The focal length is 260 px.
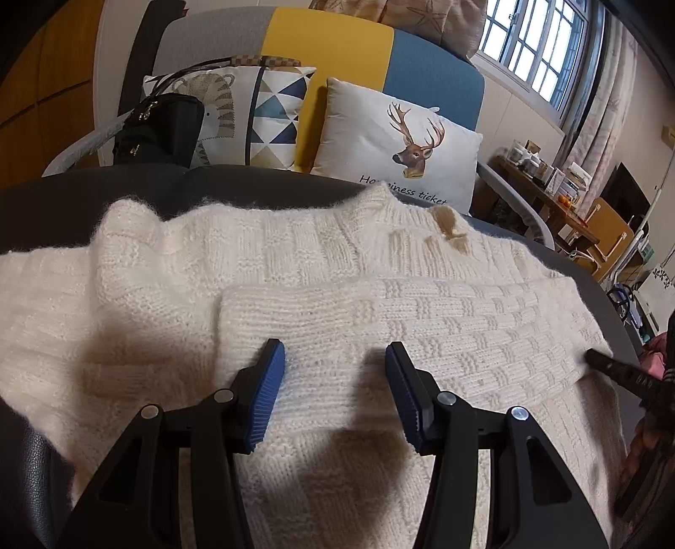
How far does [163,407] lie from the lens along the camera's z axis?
0.08m

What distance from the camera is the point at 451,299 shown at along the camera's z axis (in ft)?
0.50

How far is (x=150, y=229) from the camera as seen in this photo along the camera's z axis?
111 mm

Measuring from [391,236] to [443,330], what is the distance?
0.283ft

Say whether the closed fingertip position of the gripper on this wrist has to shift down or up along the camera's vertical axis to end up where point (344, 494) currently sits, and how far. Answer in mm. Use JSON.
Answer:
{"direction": "down", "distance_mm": 49}

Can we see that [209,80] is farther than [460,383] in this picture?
Yes

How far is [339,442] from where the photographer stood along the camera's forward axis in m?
0.09

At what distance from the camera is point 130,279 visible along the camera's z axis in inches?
3.61

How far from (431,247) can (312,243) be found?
0.10 meters

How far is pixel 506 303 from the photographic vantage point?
0.17 metres

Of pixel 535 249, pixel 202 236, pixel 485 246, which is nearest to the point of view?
pixel 202 236

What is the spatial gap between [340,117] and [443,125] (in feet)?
0.99

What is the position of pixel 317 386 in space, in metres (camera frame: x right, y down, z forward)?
(-0.006, 0.044, 0.103)

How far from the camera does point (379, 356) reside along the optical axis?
0.12m

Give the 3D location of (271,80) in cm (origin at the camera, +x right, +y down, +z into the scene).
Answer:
(-14.6, -48.0, 46.9)

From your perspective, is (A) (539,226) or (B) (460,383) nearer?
(B) (460,383)

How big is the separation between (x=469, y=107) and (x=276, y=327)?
3.109ft

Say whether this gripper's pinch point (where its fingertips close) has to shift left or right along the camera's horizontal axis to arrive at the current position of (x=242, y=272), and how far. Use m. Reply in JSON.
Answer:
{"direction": "left", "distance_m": 0.049}

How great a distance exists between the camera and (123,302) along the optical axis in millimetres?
86

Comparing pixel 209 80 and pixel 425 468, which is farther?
pixel 209 80

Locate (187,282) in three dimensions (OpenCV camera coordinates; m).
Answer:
(-0.076, 0.001, 0.121)

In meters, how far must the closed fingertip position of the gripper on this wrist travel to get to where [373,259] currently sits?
0.07

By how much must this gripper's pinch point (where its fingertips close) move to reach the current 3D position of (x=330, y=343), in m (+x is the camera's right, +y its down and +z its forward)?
(-0.001, -0.007, -0.015)

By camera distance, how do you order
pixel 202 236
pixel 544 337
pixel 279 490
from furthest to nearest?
pixel 544 337 → pixel 202 236 → pixel 279 490

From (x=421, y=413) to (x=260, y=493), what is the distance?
6.9 cm

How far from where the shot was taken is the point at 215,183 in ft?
0.77

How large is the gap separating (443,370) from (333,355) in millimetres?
59
